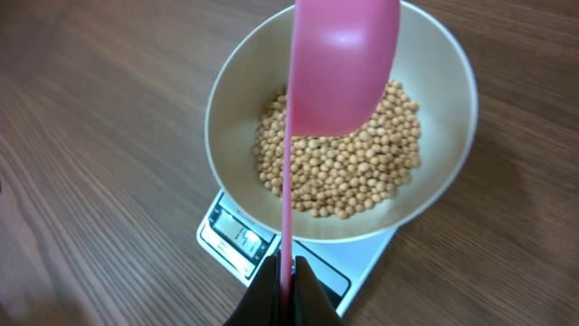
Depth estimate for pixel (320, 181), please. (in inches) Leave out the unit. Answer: 8.7
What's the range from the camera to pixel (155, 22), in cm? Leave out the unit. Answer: 41.2
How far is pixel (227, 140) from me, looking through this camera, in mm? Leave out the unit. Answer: 220
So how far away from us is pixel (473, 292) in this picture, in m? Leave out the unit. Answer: 0.218
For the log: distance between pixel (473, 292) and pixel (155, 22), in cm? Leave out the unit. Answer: 48.1
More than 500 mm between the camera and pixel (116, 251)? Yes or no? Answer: No
